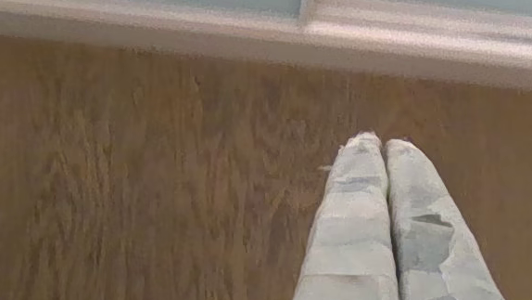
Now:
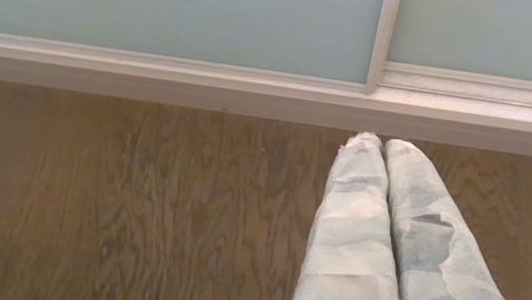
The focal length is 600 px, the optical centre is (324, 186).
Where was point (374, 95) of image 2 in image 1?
[308, 27]
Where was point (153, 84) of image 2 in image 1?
[72, 23]
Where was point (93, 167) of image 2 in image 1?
[16, 115]
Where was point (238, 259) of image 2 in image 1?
[179, 203]
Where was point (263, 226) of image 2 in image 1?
[202, 167]
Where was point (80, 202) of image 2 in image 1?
[7, 153]
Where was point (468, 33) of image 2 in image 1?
out of view
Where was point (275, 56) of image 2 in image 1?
out of view
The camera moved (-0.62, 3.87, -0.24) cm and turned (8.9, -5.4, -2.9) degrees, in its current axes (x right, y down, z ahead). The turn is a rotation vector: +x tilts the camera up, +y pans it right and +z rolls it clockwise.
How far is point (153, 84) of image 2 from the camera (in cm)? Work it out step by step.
Same point in image 1: (72, 23)
Lens distortion: small
With the camera's turn undone = (72, 23) rotated by (-8.9, 5.4, 2.9) degrees = (148, 113)
Parallax in y = 113 − 84 = 29 px
Pixels from centre = 113 − 186 = -73 px
Depth = (focal length × move down − pixels from centre × move ahead) / parallax = (600 × 3.87 − (-73) × (-0.24)) / 29 = (2322 − 17.52) / 29 = 2304.48 / 29 = 79.5 cm
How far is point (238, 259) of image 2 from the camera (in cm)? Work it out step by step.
Same point in image 1: (179, 203)
Lens distortion: small
With the camera's turn undone = (179, 203) rotated by (-8.9, 5.4, 2.9) degrees = (233, 290)
Parallax in y = 290 − 259 = 31 px
Pixels from centre = 290 − 186 = 104 px
Depth = (focal length × move down − pixels from centre × move ahead) / parallax = (600 × 3.87 − 104 × (-0.24)) / 31 = (2322 − (-24.96)) / 31 = 2346.96 / 31 = 75.7 cm
